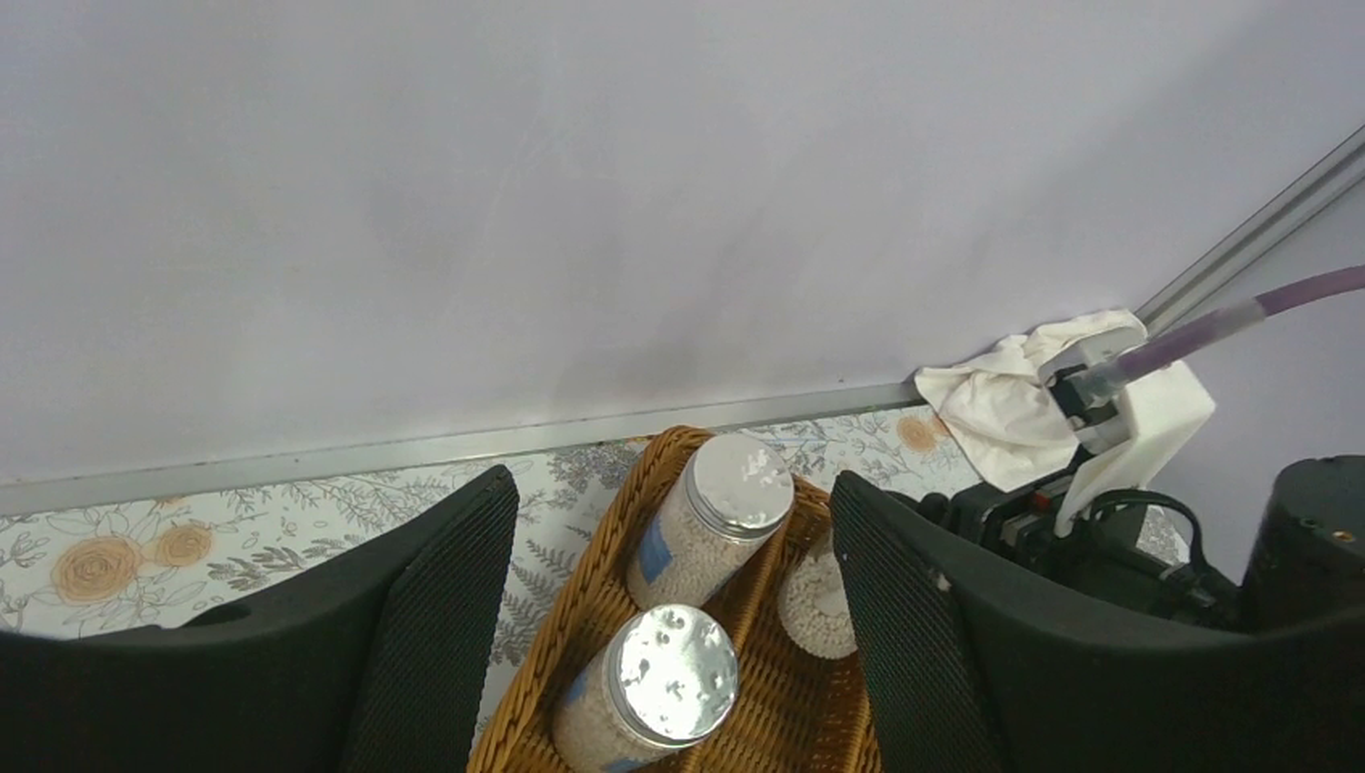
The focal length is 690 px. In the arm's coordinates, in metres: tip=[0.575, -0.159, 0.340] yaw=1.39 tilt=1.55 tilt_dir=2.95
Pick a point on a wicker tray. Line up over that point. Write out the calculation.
Wicker tray: pixel (799, 725)
Going straight down, the gripper lands at: (515, 747)
Offset right in the image ≈ 0.187 m
Offset up in the image ≈ 0.035 m
Image right, in the arm's axes = (cos(yaw), sin(yaw)) = (cos(1.39), sin(1.39)) = (0.180, 0.984)
Image up, in the arm's axes = (-sin(yaw), cos(yaw)) = (-0.984, 0.180)
Move = offset right × image right + offset up × image up = 0.187 × (0.180, 0.984) + 0.035 × (-0.984, 0.180) = (-0.001, 0.190) m
Target = tip + move = (0.575, -0.159) + (-0.001, 0.190) = (0.574, 0.031) m
Distance to move = √((-0.001)² + 0.190²) = 0.190 m
Lined up before the move (within 0.02 m)? 0.190 ≥ 0.02, so no
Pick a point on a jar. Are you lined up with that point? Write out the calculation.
Jar: pixel (726, 503)
Going straight down, the gripper lands at: (515, 747)
Offset right in the image ≈ 0.078 m
Offset up in the image ≈ 0.098 m
Image right, in the arm's axes = (cos(yaw), sin(yaw)) = (cos(1.39), sin(1.39)) = (0.180, 0.984)
Image up, in the arm's axes = (-sin(yaw), cos(yaw)) = (-0.984, 0.180)
Move = offset right × image right + offset up × image up = 0.078 × (0.180, 0.984) + 0.098 × (-0.984, 0.180) = (-0.082, 0.094) m
Target = tip + move = (0.575, -0.159) + (-0.082, 0.094) = (0.493, -0.065) m
Distance to move = √((-0.082)² + 0.094²) = 0.125 m
Lined up (within 0.02 m)? 0.125 ≥ 0.02, so no
